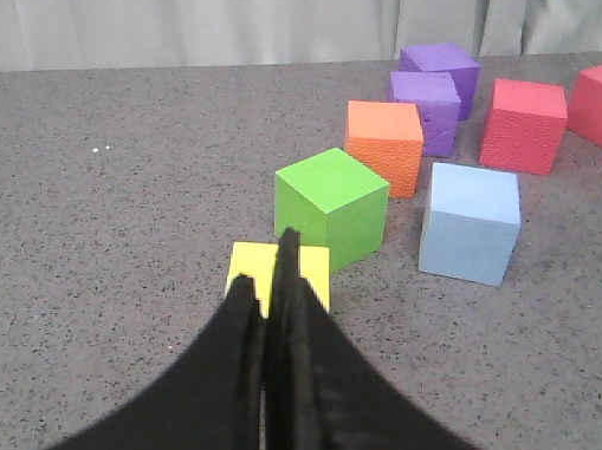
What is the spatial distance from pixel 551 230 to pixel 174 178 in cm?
32.1

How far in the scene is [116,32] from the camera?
662 millimetres

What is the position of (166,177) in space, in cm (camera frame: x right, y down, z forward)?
(-12.2, -4.3, 51.9)

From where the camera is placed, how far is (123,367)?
36.5 cm

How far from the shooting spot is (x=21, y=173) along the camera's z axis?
517 mm

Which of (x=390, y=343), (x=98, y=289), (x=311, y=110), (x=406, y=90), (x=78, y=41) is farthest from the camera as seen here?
(x=78, y=41)

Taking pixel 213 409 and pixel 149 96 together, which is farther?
pixel 149 96

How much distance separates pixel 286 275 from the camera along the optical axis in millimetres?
119

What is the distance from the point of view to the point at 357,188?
41.1 cm

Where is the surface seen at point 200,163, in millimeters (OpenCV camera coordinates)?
(-95, -58, 539)

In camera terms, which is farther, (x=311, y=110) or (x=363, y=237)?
(x=311, y=110)

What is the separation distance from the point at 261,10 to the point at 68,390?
48.5 cm

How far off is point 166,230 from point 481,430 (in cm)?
26.6

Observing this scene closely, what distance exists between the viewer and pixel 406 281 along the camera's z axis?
0.43 meters

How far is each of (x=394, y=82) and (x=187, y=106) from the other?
226mm

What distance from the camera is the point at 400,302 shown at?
1.359ft

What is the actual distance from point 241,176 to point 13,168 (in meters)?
0.21

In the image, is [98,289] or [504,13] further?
[504,13]

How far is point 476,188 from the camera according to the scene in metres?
0.42

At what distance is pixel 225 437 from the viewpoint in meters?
0.06

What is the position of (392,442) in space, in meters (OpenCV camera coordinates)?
(0.010, 0.024, 0.067)

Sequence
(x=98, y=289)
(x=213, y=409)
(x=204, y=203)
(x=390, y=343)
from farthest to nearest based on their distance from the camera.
(x=204, y=203) > (x=98, y=289) > (x=390, y=343) > (x=213, y=409)

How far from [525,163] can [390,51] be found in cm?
26.4
